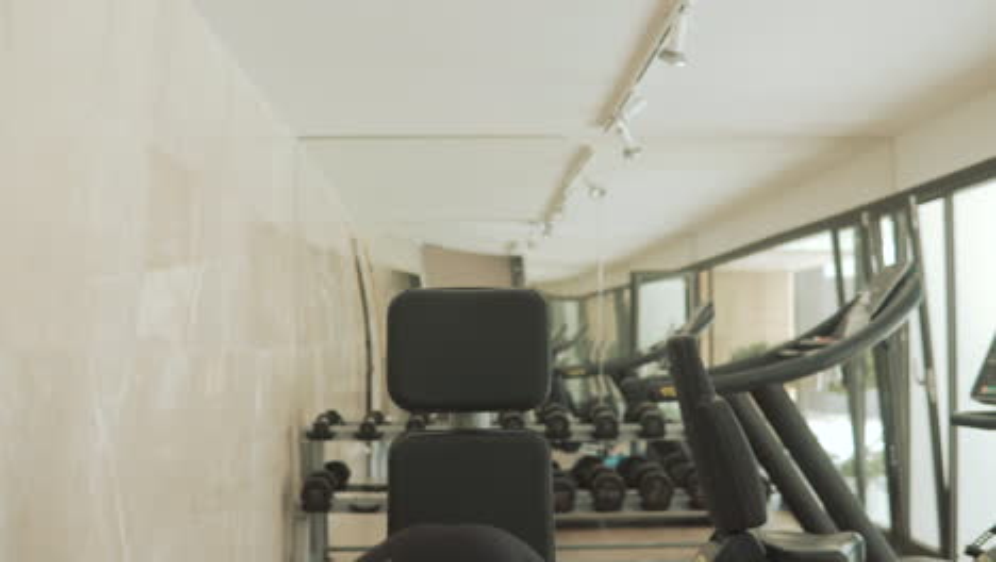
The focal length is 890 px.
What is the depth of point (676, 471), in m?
4.63
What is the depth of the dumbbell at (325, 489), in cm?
412.9
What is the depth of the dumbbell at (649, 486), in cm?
439.1
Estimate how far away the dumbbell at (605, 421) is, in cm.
441.4
